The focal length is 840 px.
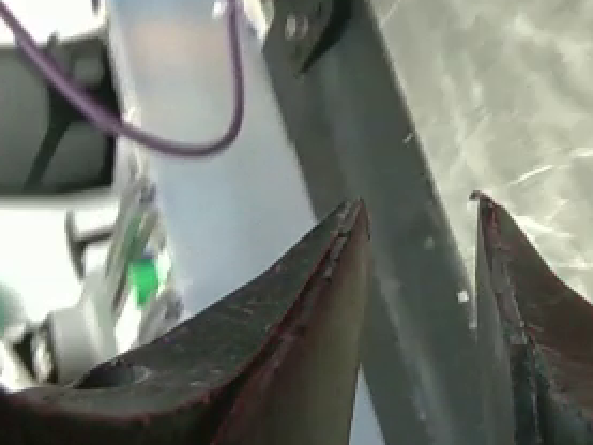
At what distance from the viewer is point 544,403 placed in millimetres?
66

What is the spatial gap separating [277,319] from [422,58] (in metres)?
0.27

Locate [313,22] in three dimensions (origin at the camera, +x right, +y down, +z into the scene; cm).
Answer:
(0.8, -10.2, 42.8)

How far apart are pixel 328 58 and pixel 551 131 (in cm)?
18.2

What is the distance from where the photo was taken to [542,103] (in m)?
0.28

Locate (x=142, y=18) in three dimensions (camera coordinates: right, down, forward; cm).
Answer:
(-13.9, -18.7, 78.4)

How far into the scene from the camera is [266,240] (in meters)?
0.57

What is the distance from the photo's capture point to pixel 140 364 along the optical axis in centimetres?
8.7

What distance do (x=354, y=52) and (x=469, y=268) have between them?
5.11 inches

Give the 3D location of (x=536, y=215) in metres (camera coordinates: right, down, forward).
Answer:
(0.085, -0.002, 0.293)

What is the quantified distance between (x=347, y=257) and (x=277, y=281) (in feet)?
0.07

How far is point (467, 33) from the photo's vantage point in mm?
314

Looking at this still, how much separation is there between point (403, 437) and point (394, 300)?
0.228 ft

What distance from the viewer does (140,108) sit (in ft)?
2.74

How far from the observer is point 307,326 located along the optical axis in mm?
98

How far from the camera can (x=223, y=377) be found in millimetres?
80

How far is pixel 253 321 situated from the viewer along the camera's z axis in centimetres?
9.6

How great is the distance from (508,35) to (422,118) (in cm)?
7.5
